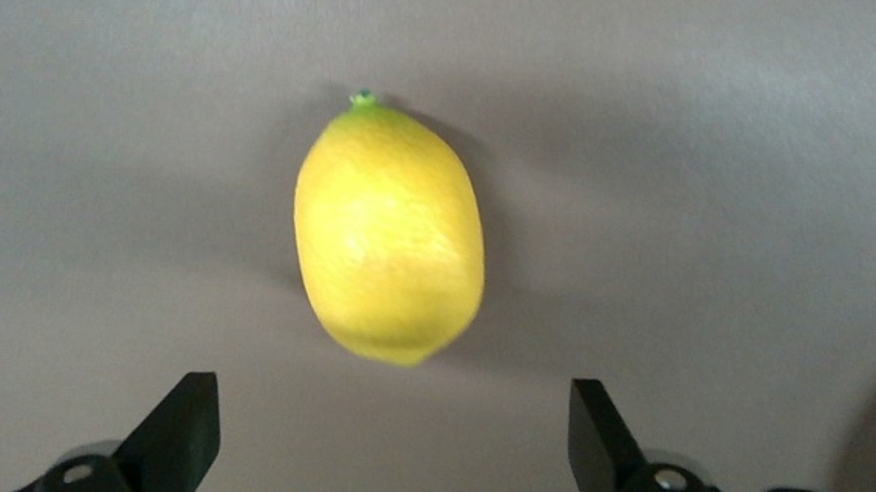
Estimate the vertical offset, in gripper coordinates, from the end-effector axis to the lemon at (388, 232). up by 4.6 centimeters
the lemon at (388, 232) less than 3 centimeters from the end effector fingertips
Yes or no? no
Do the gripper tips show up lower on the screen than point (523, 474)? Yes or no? no
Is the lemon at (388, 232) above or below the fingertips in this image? above
